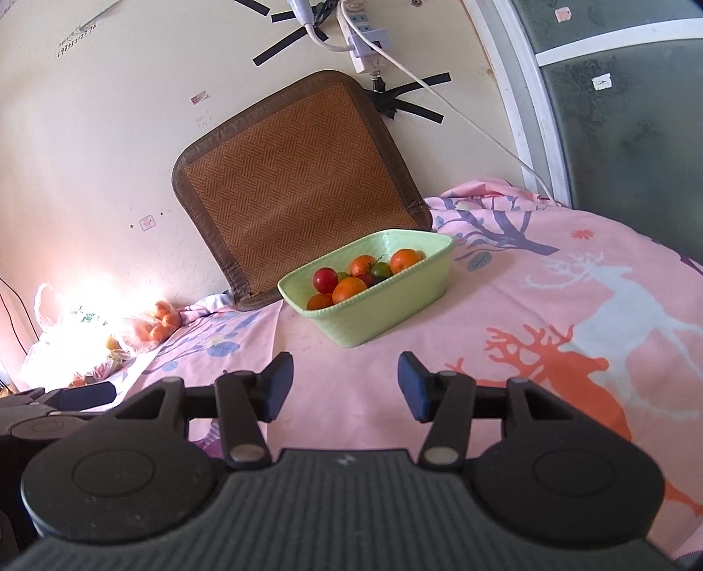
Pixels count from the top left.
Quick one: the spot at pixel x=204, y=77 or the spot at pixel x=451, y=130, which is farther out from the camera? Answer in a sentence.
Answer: The more distant is the spot at pixel x=451, y=130.
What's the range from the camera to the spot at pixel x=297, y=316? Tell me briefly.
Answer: About 16.4 in from the camera.
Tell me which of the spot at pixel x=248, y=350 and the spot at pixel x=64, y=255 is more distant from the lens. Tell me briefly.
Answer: Farther: the spot at pixel x=64, y=255
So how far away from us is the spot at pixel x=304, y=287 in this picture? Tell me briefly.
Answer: 16.4 in or so.
